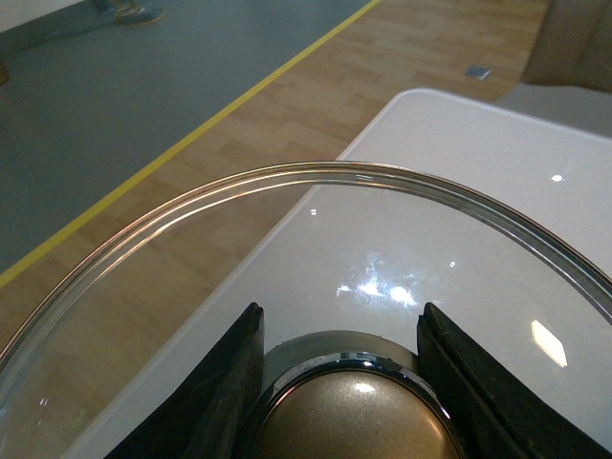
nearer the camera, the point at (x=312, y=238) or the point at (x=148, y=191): the point at (x=312, y=238)
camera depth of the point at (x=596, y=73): 107.0 cm
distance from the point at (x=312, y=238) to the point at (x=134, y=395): 22.1 cm
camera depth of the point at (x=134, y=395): 32.4 cm
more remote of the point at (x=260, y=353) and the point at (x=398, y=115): the point at (x=398, y=115)
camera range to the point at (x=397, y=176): 17.3 cm
